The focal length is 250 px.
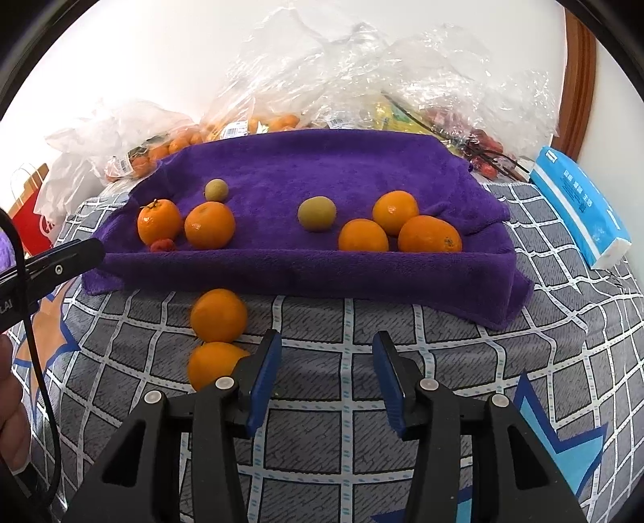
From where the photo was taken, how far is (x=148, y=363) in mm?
122

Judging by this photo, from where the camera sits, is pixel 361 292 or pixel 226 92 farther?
pixel 226 92

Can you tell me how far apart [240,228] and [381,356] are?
153 mm

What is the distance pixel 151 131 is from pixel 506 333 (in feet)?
1.533

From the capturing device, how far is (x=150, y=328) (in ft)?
0.456

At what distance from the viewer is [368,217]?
0.195 m

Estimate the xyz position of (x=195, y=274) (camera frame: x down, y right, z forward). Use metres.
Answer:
(0.001, -0.082, 0.139)

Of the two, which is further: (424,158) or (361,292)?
(424,158)

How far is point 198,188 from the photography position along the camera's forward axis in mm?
249

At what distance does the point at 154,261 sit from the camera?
0.136 m

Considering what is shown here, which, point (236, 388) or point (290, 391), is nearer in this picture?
point (236, 388)

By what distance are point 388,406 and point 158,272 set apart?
157 mm

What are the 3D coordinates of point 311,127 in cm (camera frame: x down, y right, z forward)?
(-19.3, -2.0, 28.6)

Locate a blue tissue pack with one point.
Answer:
(580, 205)

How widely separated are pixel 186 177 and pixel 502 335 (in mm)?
348

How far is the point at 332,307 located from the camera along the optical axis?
5.69 inches

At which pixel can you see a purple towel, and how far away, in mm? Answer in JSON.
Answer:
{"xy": [323, 169], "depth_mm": 251}

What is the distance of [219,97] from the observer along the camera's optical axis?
0.958 ft

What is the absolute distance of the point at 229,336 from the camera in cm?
12.4

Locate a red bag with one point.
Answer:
(27, 218)
